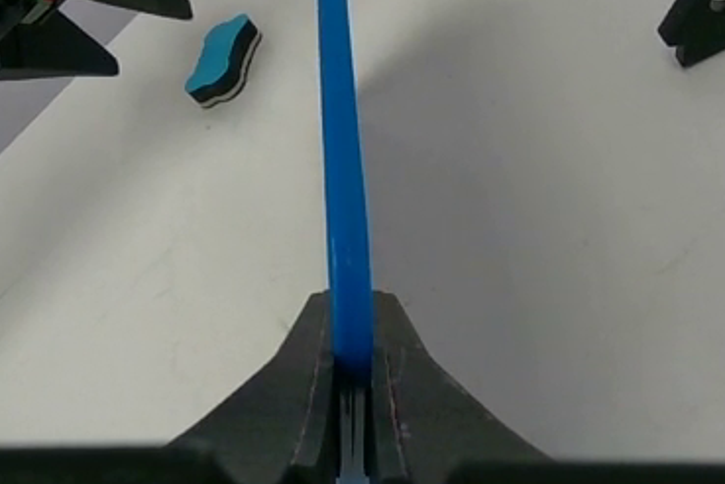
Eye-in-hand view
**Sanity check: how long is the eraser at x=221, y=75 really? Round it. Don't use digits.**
Eight centimetres.

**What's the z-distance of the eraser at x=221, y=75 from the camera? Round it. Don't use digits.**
Fifty-two centimetres.

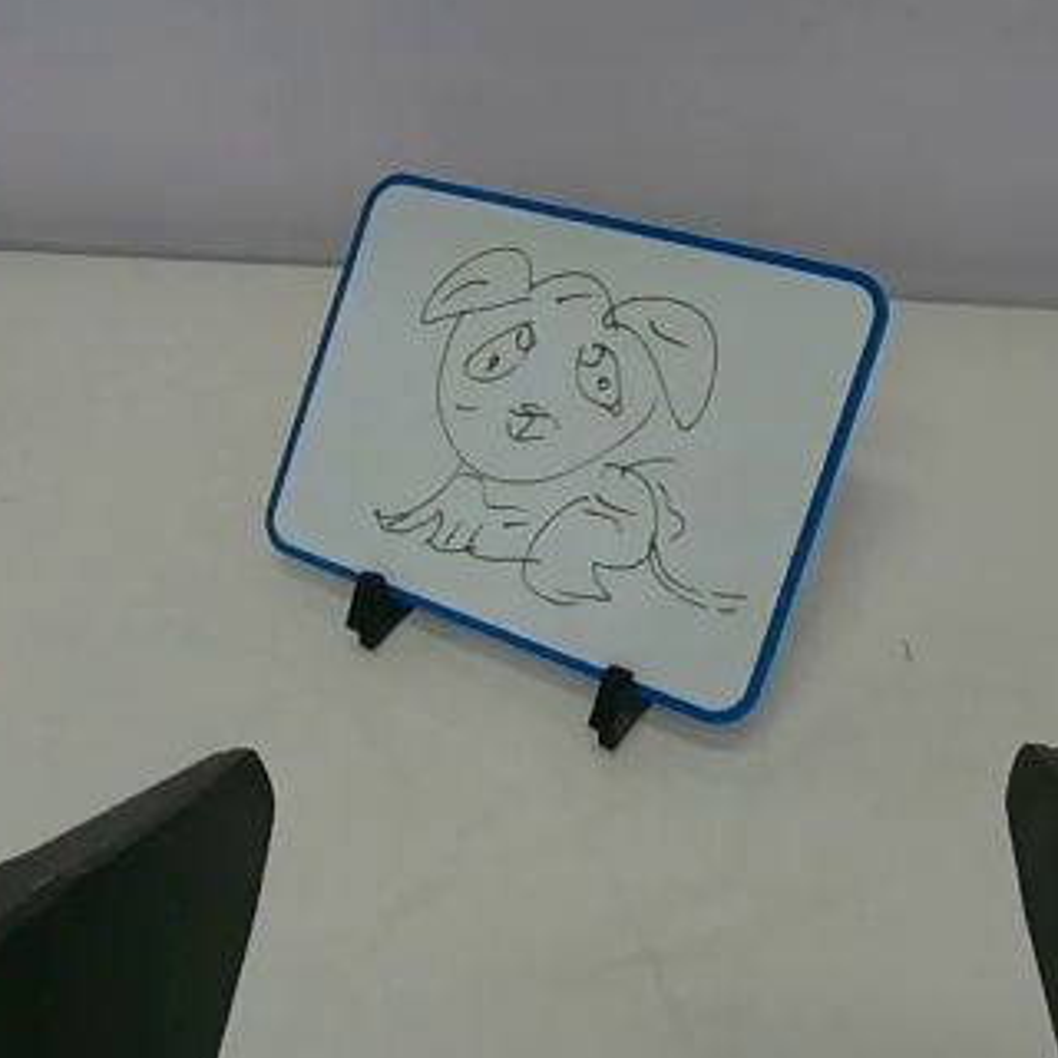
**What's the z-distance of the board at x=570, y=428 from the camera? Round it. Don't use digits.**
Sixty-two centimetres.

